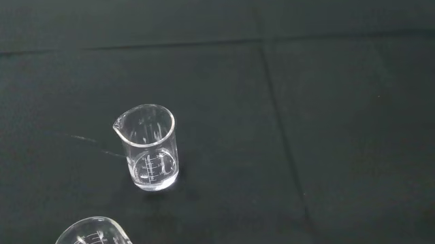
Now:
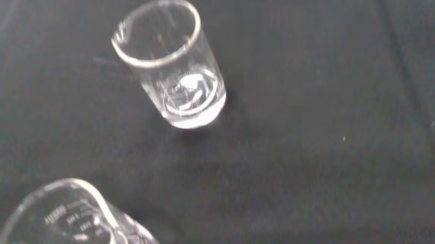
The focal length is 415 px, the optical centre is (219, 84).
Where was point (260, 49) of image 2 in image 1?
[202, 139]
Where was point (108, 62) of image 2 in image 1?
[88, 139]
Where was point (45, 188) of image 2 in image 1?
[77, 222]
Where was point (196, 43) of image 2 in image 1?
[170, 134]
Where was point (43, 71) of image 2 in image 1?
[32, 142]
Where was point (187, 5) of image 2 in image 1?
[164, 108]
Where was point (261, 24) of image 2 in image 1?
[202, 121]
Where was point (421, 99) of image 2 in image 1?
[300, 179]
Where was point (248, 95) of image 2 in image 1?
[193, 170]
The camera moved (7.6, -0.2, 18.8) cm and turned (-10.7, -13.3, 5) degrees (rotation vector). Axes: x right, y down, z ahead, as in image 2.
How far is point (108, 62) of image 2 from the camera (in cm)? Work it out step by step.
Match in image 1: (88, 139)
Lens distortion: small
Without the rotation = (88, 139) rotated by (10.7, 13.3, -5) degrees = (191, 67)
Disparity in x = 191 - 108 = 83 px
Pixels from centre = 191 - 219 = -28 px
Depth = (focal length × move right - pixels from centre × move ahead) / disparity = (415 × 7.6 - (-28) × 18.8) / 83 = (3154 - (-526.4)) / 83 = 3680.4 / 83 = 44.3 cm
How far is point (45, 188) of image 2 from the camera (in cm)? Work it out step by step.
Match in image 1: (77, 222)
Lens distortion: small
Without the rotation = (77, 222) rotated by (10.7, 13.3, -5) degrees = (190, 142)
Disparity in x = 190 - 45 = 145 px
Pixels from centre = 190 - 219 = -29 px
Depth = (focal length × move right - pixels from centre × move ahead) / disparity = (415 × 7.6 - (-29) × 18.8) / 145 = (3154 - (-545.2)) / 145 = 3699.2 / 145 = 25.5 cm
